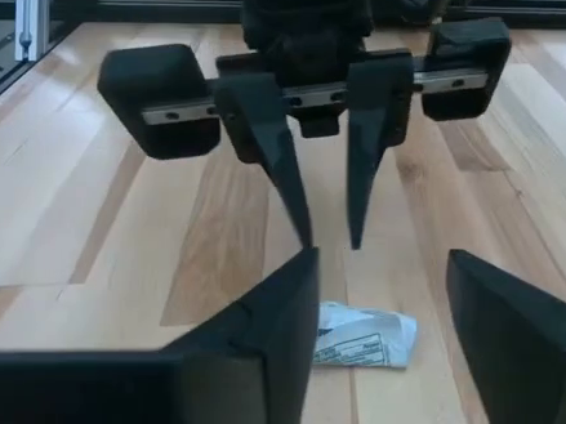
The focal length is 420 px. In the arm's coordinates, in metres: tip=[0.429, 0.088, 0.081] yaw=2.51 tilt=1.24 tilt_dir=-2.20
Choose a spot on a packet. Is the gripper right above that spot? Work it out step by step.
Packet: pixel (360, 338)
Going straight down, the gripper lands at: (371, 417)
Error right in the picture ≈ -0.003 m
Error up in the picture ≈ 0.033 m
Picture right, in the arm's axes = (cos(yaw), sin(yaw)) = (cos(2.51), sin(2.51)) = (-0.807, 0.590)
Picture up, in the arm's axes = (-sin(yaw), cos(yaw)) = (-0.590, -0.807)
Move = error right * picture right + error up * picture up = -0.003 * (-0.807, 0.590) + 0.033 * (-0.590, -0.807) = (-0.017, -0.028) m
Goal = tip + move = (0.429, 0.088) + (-0.017, -0.028) = (0.412, 0.060) m
Distance to move = sqrt((-0.017)^2 + (-0.028)^2) = 0.033 m
Lined up (within 0.02 m)? 0.033 >= 0.02, so no
